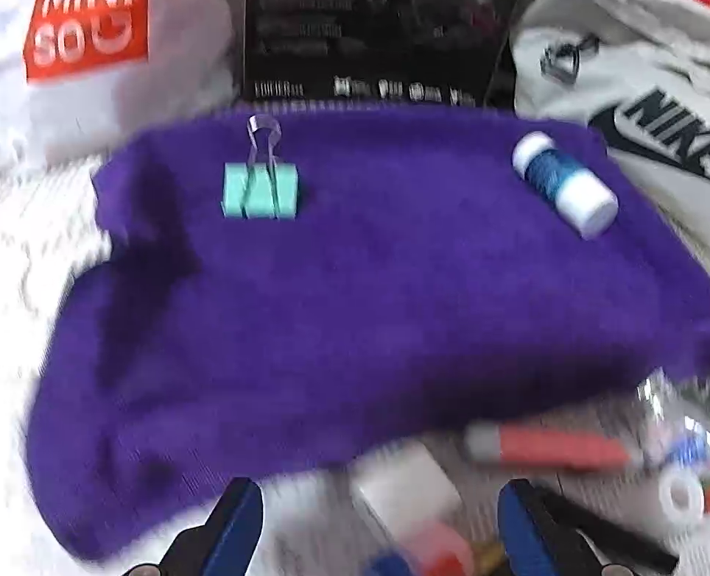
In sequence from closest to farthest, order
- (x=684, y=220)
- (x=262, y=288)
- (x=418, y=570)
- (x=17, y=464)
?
(x=418, y=570) < (x=17, y=464) < (x=262, y=288) < (x=684, y=220)

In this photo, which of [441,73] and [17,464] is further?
[441,73]

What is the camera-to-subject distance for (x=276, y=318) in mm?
206

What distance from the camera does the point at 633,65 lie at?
294 millimetres

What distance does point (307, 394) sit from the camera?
0.146 metres

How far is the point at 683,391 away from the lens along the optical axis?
0.204 metres

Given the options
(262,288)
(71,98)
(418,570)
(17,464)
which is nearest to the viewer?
(418,570)

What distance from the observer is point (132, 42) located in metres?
0.229

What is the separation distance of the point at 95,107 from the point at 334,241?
19.7cm

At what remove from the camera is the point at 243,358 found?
0.190 meters

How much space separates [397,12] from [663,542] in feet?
1.264

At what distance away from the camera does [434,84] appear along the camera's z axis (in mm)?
361

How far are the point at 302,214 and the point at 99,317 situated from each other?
0.131 metres

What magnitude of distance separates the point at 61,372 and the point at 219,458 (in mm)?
68

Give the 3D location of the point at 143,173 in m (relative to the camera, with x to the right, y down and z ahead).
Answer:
(-0.121, -0.070, 0.236)

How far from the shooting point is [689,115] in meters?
0.271

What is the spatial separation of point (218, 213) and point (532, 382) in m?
0.190

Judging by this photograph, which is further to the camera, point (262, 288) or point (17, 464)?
point (262, 288)

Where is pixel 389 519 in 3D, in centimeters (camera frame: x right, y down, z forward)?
(1.1, 7.4, 13.1)

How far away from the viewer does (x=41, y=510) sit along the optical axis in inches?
4.41

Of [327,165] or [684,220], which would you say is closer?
[327,165]

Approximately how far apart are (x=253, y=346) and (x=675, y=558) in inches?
8.11

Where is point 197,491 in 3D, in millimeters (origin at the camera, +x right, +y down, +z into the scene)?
(-60, 72, 147)
